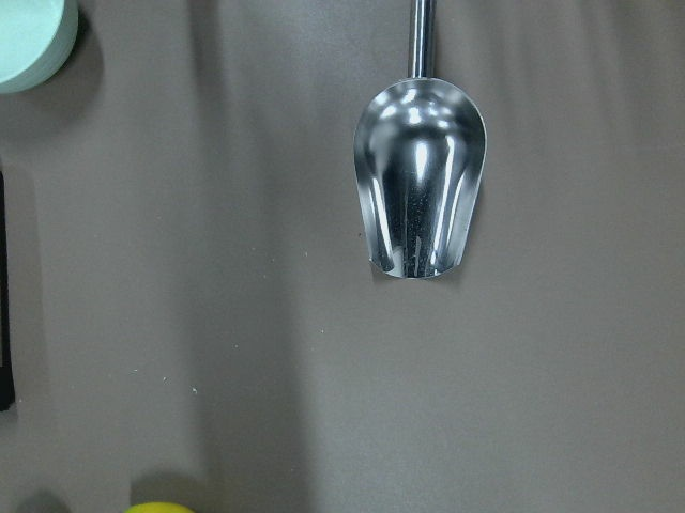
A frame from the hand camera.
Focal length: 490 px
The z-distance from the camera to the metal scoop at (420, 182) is 0.367 meters.
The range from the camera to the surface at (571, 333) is 0.385 meters.
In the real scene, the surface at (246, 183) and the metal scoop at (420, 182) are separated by 0.142 meters, point to point.
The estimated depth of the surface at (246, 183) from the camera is 0.405 meters.
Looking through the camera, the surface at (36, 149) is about 0.418 meters away.
